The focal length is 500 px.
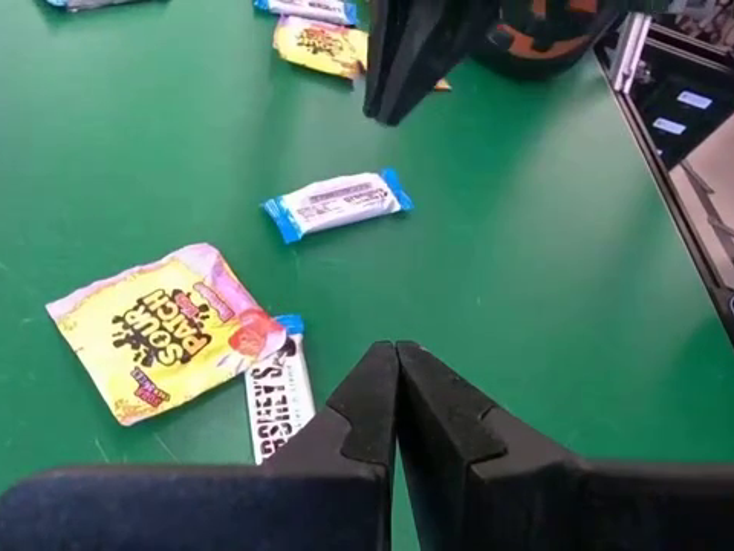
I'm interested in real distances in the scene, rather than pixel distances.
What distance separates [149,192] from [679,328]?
0.350m

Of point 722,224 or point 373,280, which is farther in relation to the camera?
point 722,224

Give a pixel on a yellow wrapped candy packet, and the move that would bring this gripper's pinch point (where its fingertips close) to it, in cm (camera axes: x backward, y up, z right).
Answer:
(159,328), offset (-10.5, -0.3, -9.8)

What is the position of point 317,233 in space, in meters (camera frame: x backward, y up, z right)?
(-0.289, 0.024, -0.029)

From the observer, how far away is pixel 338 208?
29.4cm

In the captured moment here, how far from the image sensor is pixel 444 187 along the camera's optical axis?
0.351m

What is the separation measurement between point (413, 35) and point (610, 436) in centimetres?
22.7

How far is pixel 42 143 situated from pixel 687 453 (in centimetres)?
39.8

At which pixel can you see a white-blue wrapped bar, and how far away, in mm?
(274, 401), 214 mm

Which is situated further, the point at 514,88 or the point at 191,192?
the point at 514,88

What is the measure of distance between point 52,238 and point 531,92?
422mm

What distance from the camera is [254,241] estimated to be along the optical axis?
0.273m

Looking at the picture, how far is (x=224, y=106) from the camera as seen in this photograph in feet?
1.089

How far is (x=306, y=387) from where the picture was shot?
0.223 meters

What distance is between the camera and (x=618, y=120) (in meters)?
0.501

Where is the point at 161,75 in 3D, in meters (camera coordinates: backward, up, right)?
(-0.332, 0.135, -0.140)

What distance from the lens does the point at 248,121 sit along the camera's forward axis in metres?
0.329

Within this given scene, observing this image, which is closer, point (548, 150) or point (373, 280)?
point (373, 280)

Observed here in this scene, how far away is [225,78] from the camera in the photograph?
350mm
